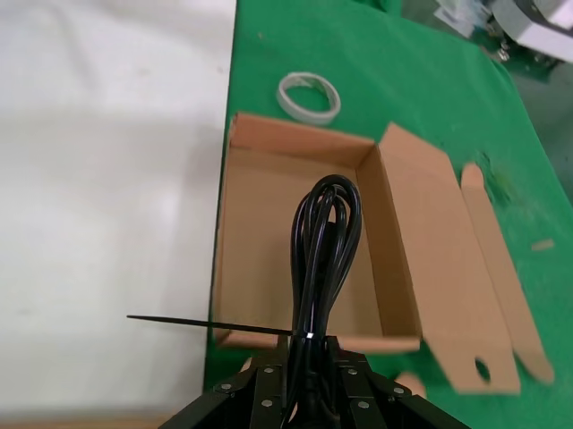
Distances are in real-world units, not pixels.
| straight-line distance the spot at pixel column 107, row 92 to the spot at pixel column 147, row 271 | 227 mm. |
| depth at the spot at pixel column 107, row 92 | 404 mm. |
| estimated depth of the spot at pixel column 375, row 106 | 557 mm. |
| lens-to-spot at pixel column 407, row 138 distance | 474 mm. |
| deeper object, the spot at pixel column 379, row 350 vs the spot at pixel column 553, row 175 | The spot at pixel column 553, row 175. |
